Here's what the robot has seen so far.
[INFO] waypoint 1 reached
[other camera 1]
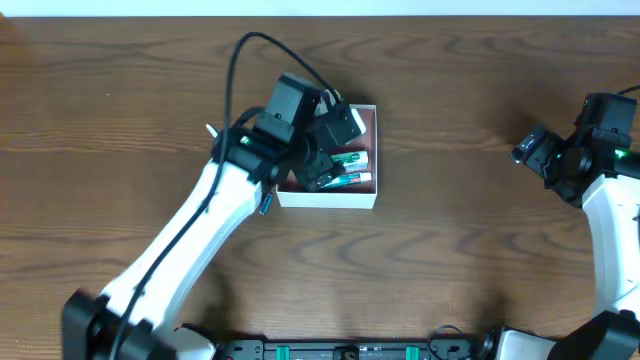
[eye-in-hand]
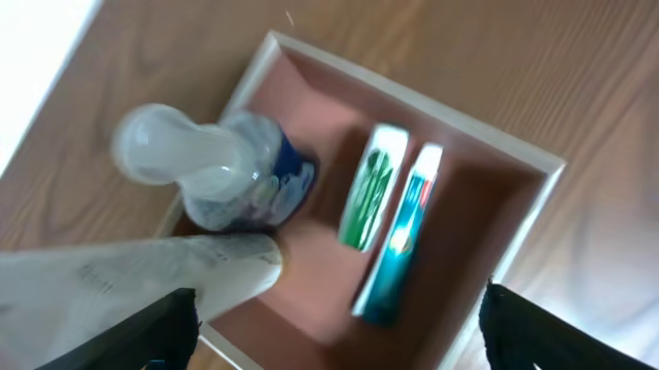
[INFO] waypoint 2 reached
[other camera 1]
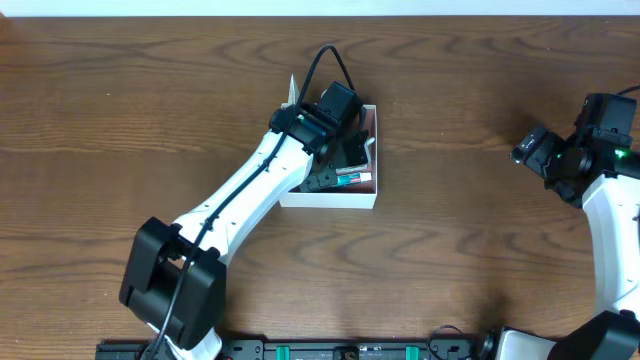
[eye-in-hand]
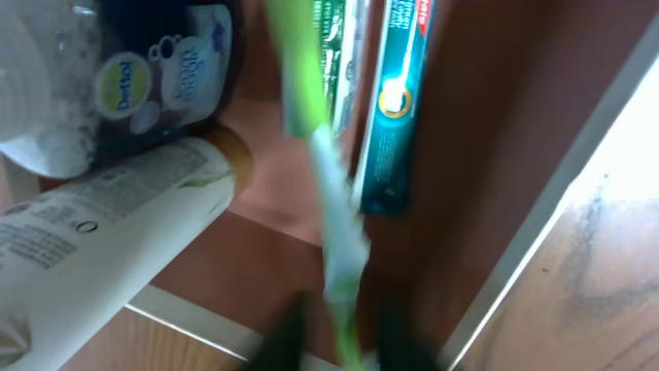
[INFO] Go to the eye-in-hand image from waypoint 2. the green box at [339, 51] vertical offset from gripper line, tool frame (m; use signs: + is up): +0.061
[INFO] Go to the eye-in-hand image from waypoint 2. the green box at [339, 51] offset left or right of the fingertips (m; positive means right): +0.004
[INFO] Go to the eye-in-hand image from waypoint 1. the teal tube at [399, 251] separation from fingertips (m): 0.172
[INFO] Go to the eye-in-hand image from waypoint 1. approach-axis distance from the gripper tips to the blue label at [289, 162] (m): 0.139
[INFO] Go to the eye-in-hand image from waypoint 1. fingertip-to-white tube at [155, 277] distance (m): 0.102
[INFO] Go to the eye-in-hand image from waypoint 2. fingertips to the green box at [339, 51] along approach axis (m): 0.078
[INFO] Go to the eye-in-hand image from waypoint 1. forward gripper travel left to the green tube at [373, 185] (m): 0.133
